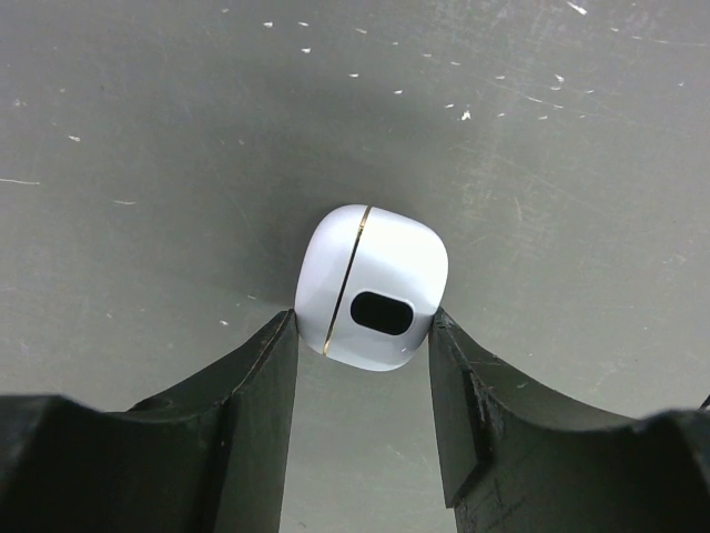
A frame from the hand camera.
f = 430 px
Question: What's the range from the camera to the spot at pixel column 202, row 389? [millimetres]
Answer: 83 mm.

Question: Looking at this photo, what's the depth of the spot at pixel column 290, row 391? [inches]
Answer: 5.1 in.

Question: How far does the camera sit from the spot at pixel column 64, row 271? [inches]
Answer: 6.1 in.

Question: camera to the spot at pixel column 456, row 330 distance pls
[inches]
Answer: 5.0 in.

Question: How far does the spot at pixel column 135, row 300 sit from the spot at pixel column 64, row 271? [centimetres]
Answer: 2.7 cm.

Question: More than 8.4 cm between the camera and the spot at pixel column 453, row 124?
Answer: Yes.

